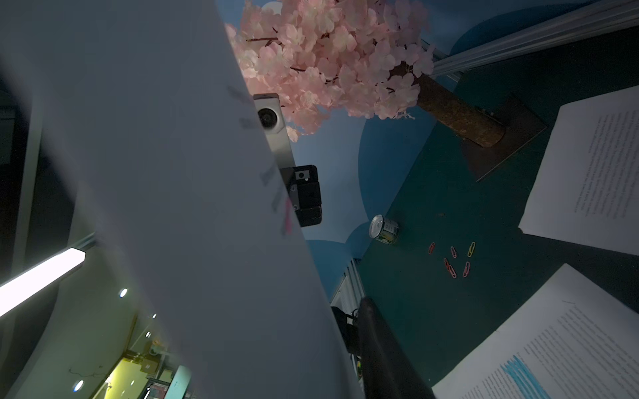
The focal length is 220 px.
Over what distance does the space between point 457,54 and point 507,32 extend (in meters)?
0.12

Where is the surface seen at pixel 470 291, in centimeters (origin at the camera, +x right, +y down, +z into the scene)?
(27.8, 18.1, 41.3)

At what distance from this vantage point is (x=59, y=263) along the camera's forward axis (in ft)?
2.21

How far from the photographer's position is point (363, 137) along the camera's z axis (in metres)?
0.79

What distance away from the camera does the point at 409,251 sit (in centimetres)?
61.7

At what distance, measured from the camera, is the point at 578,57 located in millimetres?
392

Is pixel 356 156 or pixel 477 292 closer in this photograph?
pixel 477 292

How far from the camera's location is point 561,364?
27.4 centimetres

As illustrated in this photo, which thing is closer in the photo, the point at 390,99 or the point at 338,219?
the point at 390,99

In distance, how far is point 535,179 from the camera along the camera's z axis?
38.2cm

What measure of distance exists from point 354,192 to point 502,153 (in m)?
0.47

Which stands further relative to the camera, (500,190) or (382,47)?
(500,190)

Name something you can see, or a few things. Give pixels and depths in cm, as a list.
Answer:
- brown trunk (459, 113): 45.6 cm

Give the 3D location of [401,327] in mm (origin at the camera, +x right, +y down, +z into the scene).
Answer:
(196, 317, 539)

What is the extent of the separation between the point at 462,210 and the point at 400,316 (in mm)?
283

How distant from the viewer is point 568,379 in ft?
0.87

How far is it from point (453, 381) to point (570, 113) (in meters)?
0.46

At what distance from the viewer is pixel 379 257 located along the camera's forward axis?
74.9cm
